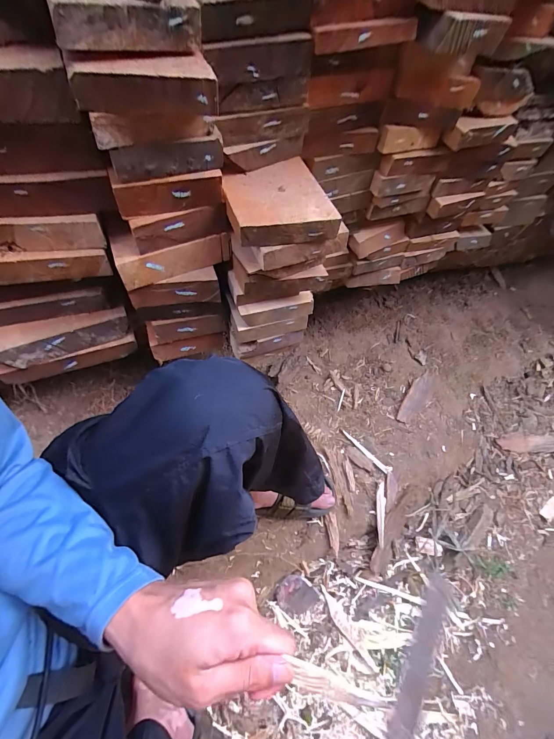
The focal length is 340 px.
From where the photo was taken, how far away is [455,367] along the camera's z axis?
3.192 feet

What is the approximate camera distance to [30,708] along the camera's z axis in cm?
30.8

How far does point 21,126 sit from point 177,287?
0.214 m

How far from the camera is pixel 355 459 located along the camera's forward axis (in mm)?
767

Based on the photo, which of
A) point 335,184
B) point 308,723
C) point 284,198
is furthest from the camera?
point 308,723

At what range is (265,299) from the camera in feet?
1.687

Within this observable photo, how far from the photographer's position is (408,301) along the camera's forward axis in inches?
39.96

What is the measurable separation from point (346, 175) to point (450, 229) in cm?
31.4

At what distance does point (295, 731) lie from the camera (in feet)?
1.923

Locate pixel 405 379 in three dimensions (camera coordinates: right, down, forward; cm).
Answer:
(34.3, 2.8, 90.3)

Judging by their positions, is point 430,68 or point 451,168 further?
point 451,168

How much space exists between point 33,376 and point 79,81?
412 millimetres

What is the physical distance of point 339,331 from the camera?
92.7 centimetres

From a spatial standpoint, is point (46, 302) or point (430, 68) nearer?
point (430, 68)

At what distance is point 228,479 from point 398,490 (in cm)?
58.5

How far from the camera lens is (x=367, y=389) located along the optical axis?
875 millimetres

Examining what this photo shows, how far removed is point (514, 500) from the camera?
2.745 feet

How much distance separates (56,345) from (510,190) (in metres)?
0.900

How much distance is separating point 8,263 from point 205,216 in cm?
24.1

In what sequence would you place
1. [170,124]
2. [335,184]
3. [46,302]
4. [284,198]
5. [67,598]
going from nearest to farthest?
[67,598] < [170,124] < [284,198] < [46,302] < [335,184]

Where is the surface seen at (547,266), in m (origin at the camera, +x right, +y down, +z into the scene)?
(0.887, -0.336, 1.108)

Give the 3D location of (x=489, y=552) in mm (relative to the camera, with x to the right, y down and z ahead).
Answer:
(483, 417, 768)

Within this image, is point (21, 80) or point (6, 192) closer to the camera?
point (21, 80)
